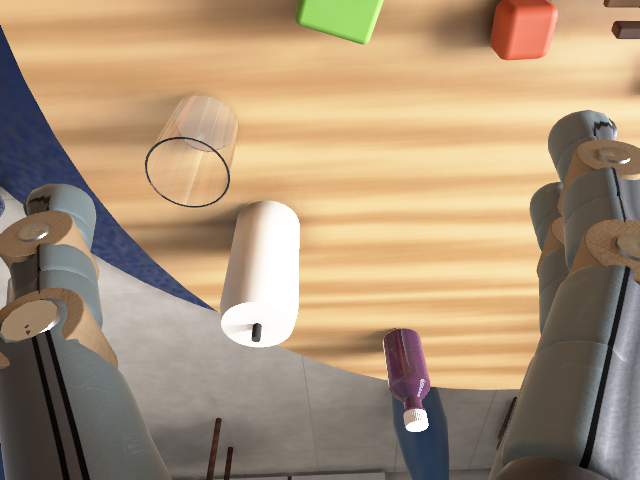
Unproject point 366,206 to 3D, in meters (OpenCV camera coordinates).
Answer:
(0.050, -0.036, 0.504)

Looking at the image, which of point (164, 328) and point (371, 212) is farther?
point (164, 328)

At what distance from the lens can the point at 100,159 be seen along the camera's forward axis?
1.510 ft

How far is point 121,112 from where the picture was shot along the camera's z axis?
428 millimetres

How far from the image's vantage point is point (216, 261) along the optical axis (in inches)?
21.83

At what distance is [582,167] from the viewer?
0.089 meters

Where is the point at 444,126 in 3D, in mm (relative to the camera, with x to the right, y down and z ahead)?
(118, -108, 442)

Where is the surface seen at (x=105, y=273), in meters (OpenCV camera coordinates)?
(-0.767, 0.120, 1.662)

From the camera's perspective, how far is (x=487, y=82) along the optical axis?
0.414 m

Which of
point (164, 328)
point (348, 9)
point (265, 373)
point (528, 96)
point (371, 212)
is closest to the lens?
point (348, 9)

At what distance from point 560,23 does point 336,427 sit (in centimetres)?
236.2

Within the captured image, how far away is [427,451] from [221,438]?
3.822 ft

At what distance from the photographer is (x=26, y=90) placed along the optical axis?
1194 millimetres

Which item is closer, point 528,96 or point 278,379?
point 528,96

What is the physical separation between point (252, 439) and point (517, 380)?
2083 millimetres

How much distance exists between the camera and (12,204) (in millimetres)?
1456

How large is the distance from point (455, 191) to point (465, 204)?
0.022 meters

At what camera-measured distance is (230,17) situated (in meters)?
0.375

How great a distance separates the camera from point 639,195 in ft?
0.272

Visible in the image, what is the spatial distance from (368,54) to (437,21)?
0.061 metres

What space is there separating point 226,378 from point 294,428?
1.841 ft

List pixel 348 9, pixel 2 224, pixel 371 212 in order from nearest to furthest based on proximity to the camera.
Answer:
1. pixel 348 9
2. pixel 371 212
3. pixel 2 224

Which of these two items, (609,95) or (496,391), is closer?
(609,95)
